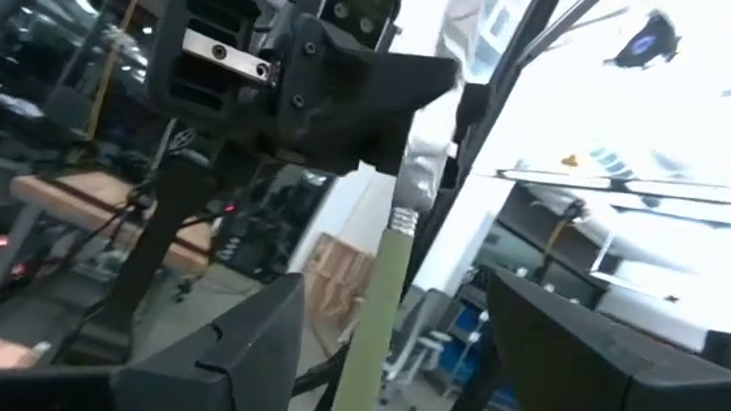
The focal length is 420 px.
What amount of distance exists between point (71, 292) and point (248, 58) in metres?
2.951

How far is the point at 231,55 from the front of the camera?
19.1 cm

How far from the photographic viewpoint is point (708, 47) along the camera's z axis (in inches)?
82.54

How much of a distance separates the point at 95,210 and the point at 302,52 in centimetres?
188.7

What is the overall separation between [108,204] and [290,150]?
2024mm

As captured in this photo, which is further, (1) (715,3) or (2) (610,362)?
(1) (715,3)

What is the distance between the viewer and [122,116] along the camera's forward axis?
14.772ft

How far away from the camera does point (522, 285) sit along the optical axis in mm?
95

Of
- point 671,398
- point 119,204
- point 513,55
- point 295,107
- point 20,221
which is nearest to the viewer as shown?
point 671,398

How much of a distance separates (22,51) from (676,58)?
548.4cm

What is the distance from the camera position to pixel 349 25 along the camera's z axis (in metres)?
0.257

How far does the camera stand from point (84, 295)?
2.561 m

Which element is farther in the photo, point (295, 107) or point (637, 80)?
point (637, 80)

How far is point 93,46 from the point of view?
4443 millimetres

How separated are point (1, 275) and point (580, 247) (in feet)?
19.850

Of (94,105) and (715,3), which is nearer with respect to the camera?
(715,3)

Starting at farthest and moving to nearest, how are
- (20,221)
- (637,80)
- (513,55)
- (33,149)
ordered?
(33,149) → (637,80) → (20,221) → (513,55)

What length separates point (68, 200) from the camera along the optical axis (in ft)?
5.558

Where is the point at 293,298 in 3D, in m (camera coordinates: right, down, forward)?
(-0.015, 0.020, 0.089)

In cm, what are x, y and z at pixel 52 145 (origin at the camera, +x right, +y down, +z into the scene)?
(-319.0, -61.1, 427.4)

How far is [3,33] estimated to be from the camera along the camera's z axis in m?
4.142

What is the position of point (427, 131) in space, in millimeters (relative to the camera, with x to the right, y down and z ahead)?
(25, -30, 174)

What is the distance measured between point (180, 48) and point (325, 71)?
0.210 feet
